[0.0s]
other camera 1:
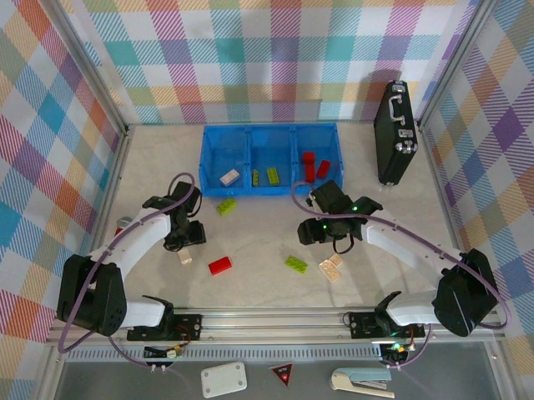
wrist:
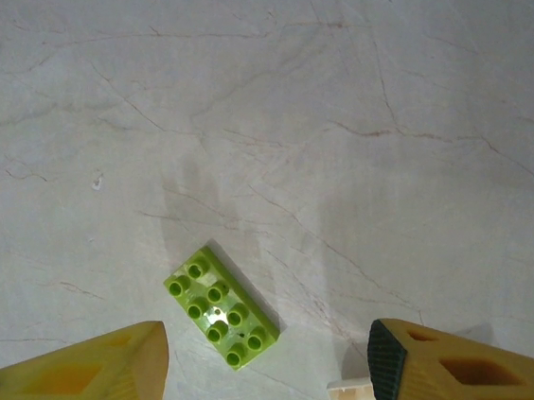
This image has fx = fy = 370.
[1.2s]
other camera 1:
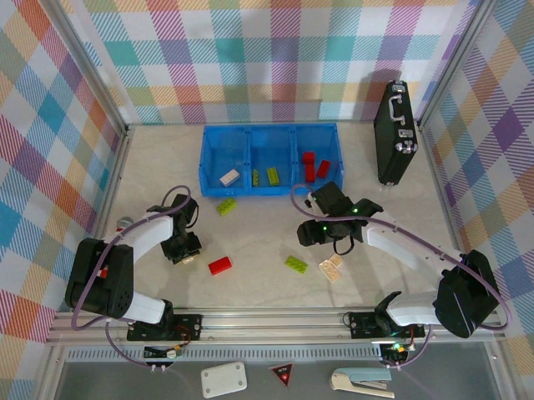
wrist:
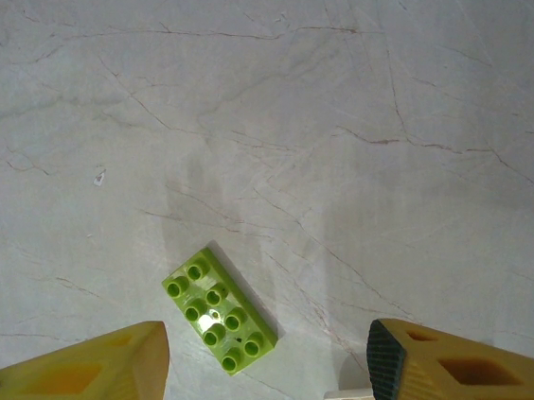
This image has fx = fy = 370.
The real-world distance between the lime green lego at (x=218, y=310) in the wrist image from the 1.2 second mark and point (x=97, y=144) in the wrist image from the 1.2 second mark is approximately 118 mm.
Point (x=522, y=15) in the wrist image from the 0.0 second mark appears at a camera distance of 157 mm.
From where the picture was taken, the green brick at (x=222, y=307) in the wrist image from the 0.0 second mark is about 197 mm away.
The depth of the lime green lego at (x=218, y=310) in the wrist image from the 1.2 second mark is 194 mm.
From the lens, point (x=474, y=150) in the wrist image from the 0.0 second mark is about 167 mm away.
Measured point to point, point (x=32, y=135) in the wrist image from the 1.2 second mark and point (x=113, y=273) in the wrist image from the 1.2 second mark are 99 mm apart.
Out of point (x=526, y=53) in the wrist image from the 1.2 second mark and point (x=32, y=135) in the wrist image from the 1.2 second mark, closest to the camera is point (x=526, y=53) in the wrist image from the 1.2 second mark.
